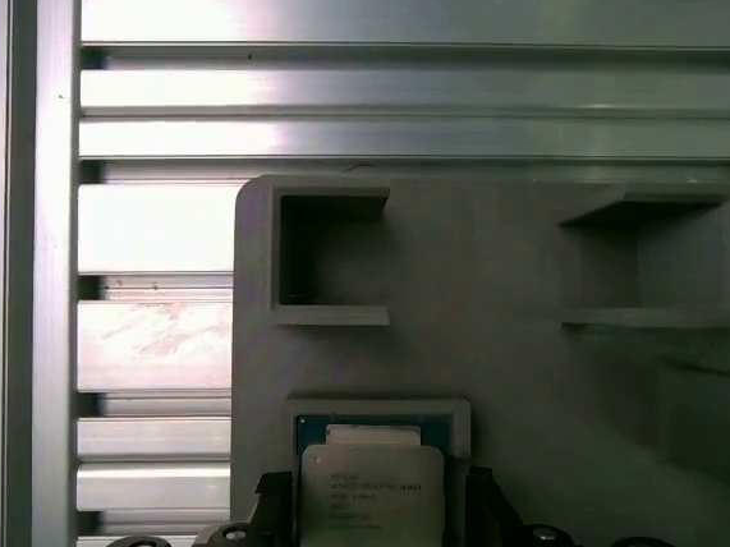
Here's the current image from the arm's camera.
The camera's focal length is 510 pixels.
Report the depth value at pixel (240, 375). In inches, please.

It's 6.4 inches away.

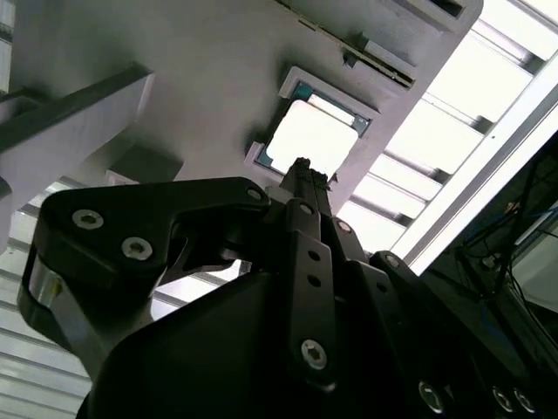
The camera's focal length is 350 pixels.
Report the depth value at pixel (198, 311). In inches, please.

It's 2.7 inches away.

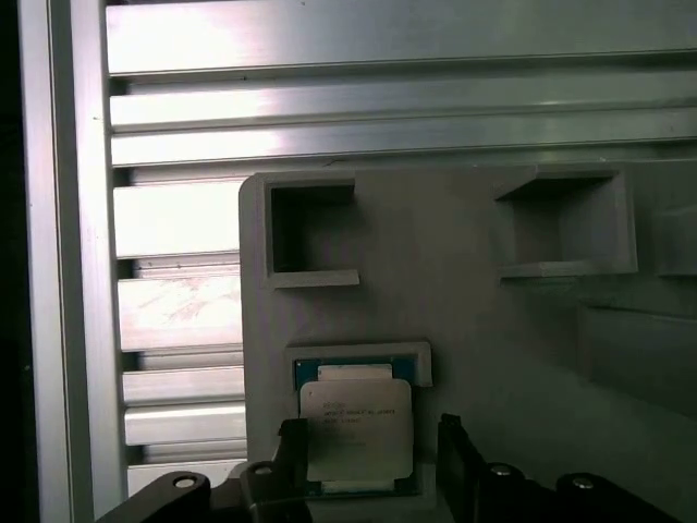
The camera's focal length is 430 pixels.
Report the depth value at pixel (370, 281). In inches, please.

It's 7.1 inches away.

